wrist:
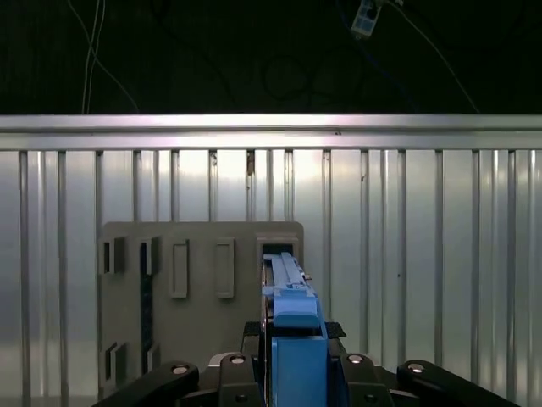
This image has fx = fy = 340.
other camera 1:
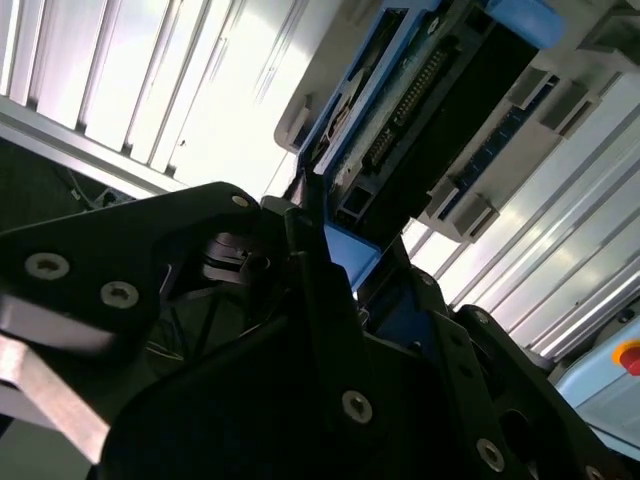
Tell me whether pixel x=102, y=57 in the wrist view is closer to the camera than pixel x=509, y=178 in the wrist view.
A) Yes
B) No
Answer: B) No
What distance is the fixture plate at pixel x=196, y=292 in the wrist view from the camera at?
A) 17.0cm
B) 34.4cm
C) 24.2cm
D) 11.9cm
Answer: B) 34.4cm
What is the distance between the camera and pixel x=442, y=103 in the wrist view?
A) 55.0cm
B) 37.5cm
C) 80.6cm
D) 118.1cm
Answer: D) 118.1cm
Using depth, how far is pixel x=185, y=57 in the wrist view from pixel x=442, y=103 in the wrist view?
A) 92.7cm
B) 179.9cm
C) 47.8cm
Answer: A) 92.7cm
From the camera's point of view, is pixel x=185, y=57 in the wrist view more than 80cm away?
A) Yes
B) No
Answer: A) Yes
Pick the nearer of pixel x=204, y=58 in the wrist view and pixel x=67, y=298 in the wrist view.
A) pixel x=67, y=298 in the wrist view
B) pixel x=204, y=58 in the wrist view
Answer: A) pixel x=67, y=298 in the wrist view
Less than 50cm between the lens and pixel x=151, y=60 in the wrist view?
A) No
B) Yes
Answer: A) No
